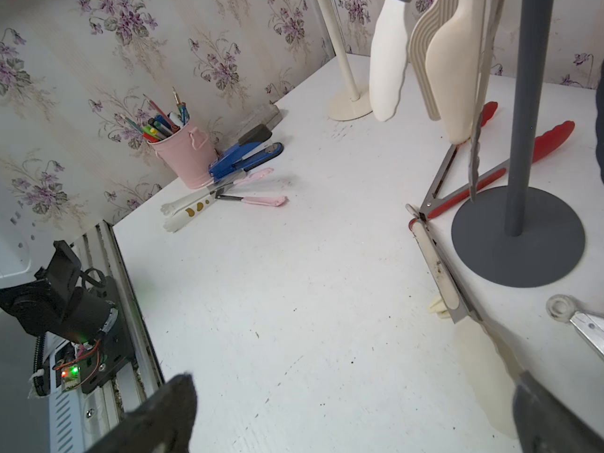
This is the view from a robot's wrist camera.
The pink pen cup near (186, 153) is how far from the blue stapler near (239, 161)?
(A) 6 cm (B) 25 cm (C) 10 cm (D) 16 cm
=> C
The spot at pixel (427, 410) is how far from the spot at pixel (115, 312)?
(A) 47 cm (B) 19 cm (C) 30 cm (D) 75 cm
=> A
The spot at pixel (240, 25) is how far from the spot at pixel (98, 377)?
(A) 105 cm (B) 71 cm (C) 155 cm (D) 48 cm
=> B
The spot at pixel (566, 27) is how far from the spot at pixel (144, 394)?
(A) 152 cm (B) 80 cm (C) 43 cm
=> B
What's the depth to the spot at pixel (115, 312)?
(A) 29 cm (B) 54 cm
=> B
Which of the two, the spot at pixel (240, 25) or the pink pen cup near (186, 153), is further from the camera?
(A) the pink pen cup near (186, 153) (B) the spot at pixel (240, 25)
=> B
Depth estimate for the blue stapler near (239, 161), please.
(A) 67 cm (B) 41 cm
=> A
